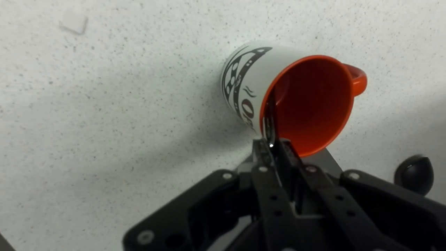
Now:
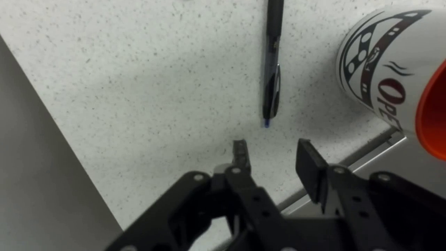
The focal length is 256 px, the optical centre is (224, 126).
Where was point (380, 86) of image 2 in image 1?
[242, 105]
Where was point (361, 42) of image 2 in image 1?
[232, 69]
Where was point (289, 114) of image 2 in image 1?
[187, 130]
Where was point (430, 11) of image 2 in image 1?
[271, 48]
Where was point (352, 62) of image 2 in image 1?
[228, 85]
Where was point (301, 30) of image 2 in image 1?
[187, 60]
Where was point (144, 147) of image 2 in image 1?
[46, 172]
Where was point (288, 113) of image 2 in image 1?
[186, 129]
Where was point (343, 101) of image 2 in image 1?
[231, 116]
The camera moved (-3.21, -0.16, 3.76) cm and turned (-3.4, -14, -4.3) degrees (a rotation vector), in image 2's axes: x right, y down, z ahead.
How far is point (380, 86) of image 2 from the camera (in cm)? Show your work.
In image 1: (242, 105)
Lens distortion: small
Corrected for the turn = (242, 105) rotated by (3.4, 14, 4.3) degrees = (310, 92)
Disparity in x = 310 - 380 = -70 px
Pixels from centre = 310 - 224 = 86 px
Depth = (focal length · move right - pixels from centre · move ahead) / disparity = (256 · (-3.21) - 86 · 3.76) / (-70) = (-821.76 - 323.36) / (-70) = -1145.12 / (-70) = 16.4 cm
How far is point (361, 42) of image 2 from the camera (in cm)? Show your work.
In image 1: (232, 69)
Lens distortion: small
Corrected for the turn = (232, 69) rotated by (3.4, 14, 4.3) degrees = (302, 53)
Disparity in x = 302 - 361 = -59 px
Pixels from centre = 302 - 224 = 78 px
Depth = (focal length · move right - pixels from centre · move ahead) / disparity = (256 · (-3.21) - 78 · 3.76) / (-59) = (-821.76 - 293.28) / (-59) = -1115.04 / (-59) = 18.9 cm
